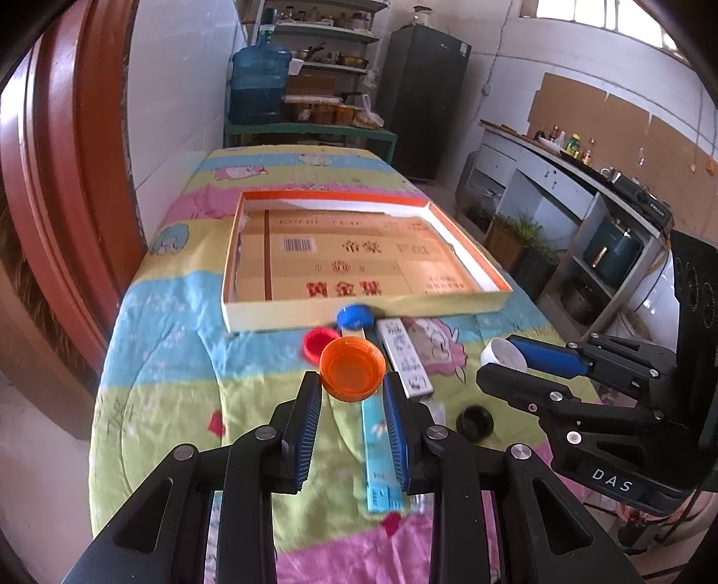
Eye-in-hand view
[request] Which of point (x=560, y=463) and point (x=305, y=95) is at the front, depth-wise?
[reply] point (x=560, y=463)
[request] Which of point (x=201, y=207) and point (x=155, y=310) is at the front, depth-wise?
[reply] point (x=155, y=310)
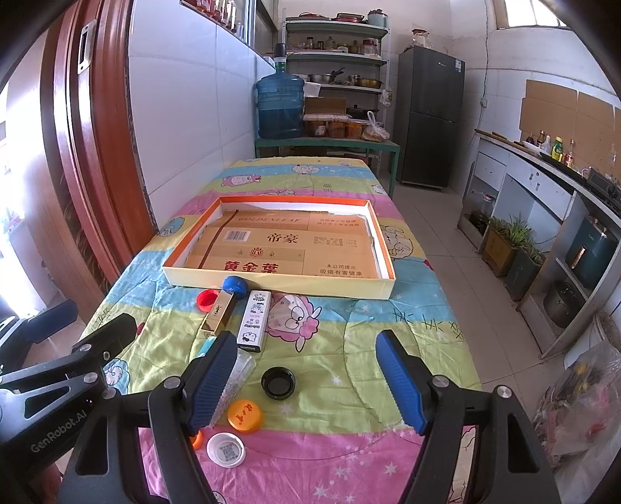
[request] Which of point (x=290, y=285) and point (x=330, y=130) is at the front, depth-wise?
[reply] point (x=290, y=285)
[request] Which of point (x=172, y=311) and point (x=469, y=249) is at the front, depth-wise?
[reply] point (x=172, y=311)
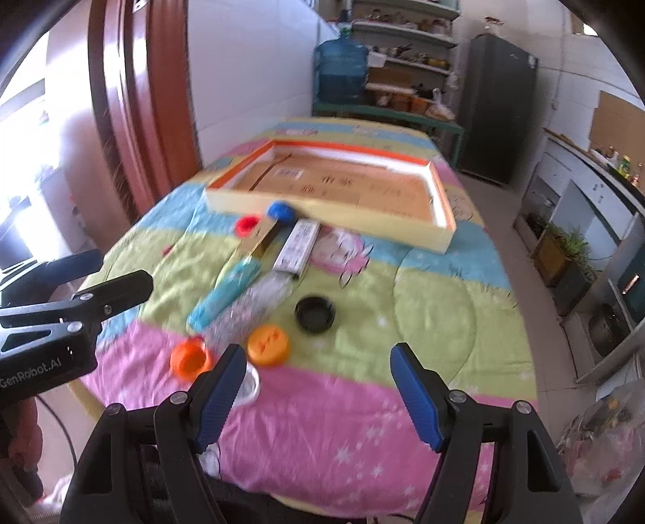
[request] Which of point (x=409, y=427) and point (x=408, y=319) is at the front, depth-wise?
[reply] point (x=409, y=427)
[request] Which of point (x=202, y=199) and point (x=211, y=300) is at the front, depth-wise?
[reply] point (x=211, y=300)
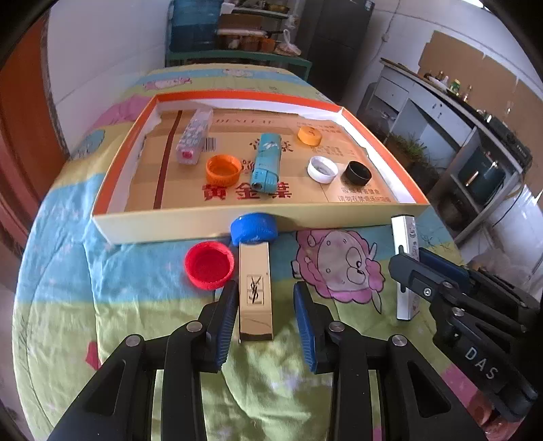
[request] Which of point (x=111, y=109) and point (x=173, y=171) is at the front, depth-wise?
[reply] point (x=173, y=171)
[request] Which of point (x=281, y=196) and point (x=138, y=324) is at the front, depth-wise?
[reply] point (x=138, y=324)
